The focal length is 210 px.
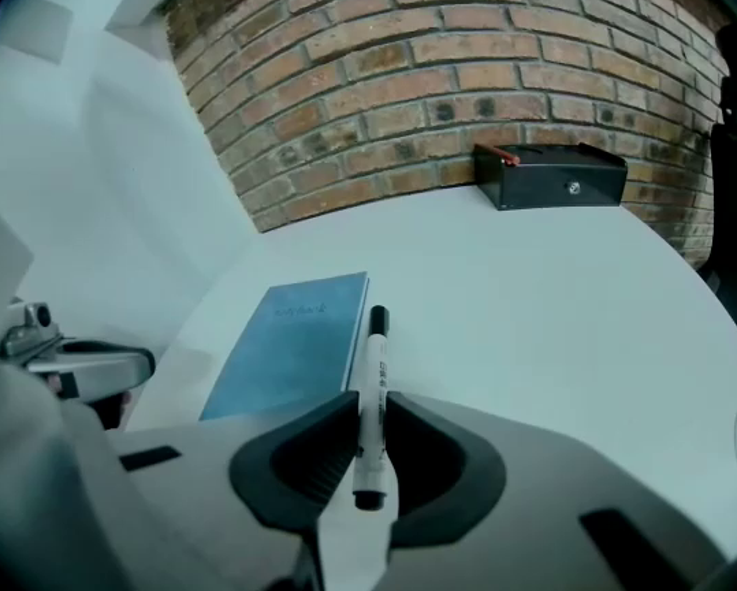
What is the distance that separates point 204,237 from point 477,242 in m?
0.526

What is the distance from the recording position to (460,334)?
0.156 m

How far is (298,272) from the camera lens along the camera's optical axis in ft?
0.988

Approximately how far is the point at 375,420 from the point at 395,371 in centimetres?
4.7

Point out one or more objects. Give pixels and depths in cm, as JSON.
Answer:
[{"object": "black cap", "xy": [379, 320], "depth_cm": 15.8}, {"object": "black box", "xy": [550, 175], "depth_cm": 21.0}, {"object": "blue notebook", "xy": [290, 339], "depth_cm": 19.4}]

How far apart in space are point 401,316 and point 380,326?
3.8 centimetres

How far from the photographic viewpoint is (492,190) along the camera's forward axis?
277 mm

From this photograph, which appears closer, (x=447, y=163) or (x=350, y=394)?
(x=350, y=394)

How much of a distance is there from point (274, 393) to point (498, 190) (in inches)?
14.68

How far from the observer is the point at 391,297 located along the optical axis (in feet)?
0.679

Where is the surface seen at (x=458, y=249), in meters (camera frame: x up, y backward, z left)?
(0.055, -0.230, -0.107)

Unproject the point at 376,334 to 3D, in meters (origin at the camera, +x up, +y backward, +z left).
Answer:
(-0.028, -0.148, -0.006)

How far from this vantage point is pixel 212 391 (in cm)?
17.7

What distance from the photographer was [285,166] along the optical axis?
1.298 ft

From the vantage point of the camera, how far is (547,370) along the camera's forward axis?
11.2 cm

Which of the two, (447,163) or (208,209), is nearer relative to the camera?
(447,163)

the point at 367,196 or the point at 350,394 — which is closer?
the point at 350,394

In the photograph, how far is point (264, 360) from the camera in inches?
7.29
